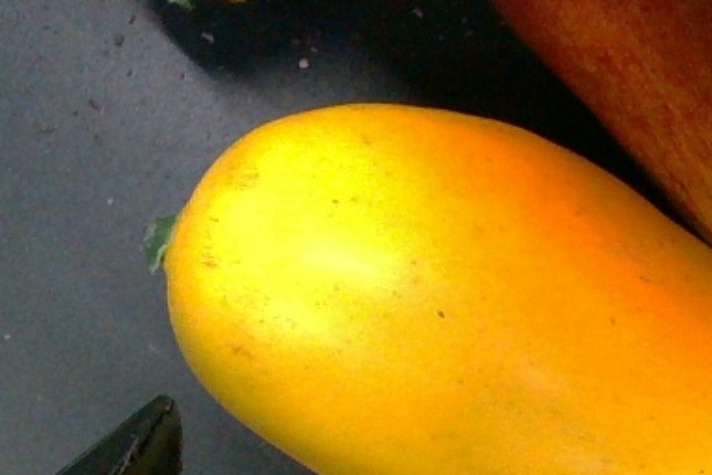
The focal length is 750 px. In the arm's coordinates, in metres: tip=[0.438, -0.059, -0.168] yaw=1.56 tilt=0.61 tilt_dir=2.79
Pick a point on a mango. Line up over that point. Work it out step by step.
Mango: at (483, 347)
Where the gripper would land: (484, 432)
Offset right in the picture ≈ -0.004 m
Offset up in the picture ≈ 0.012 m
Picture right, in the arm's axes = (cos(yaw), sin(yaw)) = (cos(1.56), sin(1.56)) = (0.011, 1.000)
Picture up, in the arm's axes = (-sin(yaw), cos(yaw)) = (-1.000, 0.011)
Move = offset right · picture right + offset up · picture up = -0.004 · (0.011, 1.000) + 0.012 · (-1.000, 0.011) = (-0.012, -0.004) m
Target = tip + move = (0.438, -0.059) + (-0.012, -0.004) = (0.426, -0.063) m
Distance to move = √((-0.012)² + (-0.004)²) = 0.013 m
Lined up already (within 0.02 m)? 0.013 < 0.02, so yes
